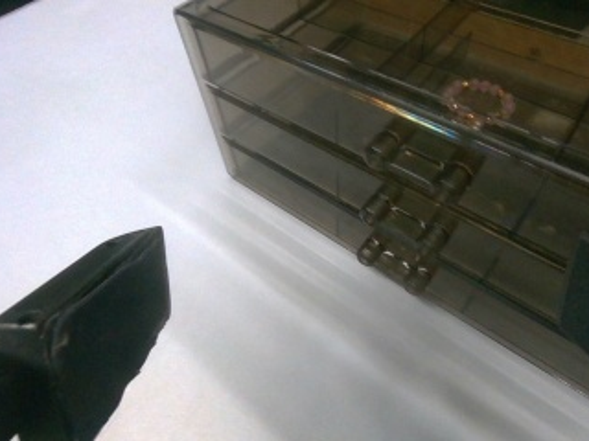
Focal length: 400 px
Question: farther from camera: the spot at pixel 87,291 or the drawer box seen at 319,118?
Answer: I'd go with the drawer box seen at 319,118.

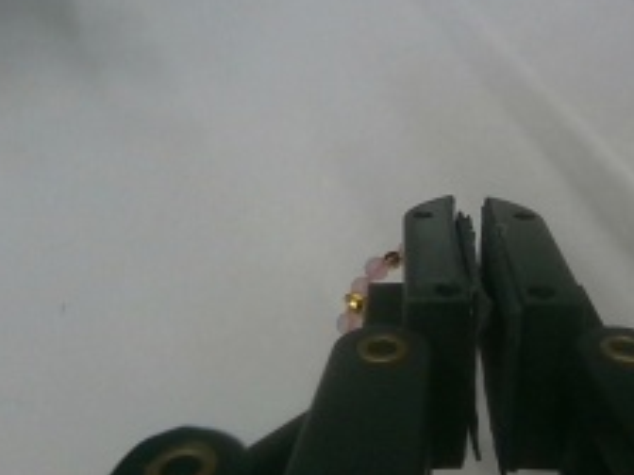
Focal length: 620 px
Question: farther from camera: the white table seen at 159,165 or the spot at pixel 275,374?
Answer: I'd go with the white table seen at 159,165.

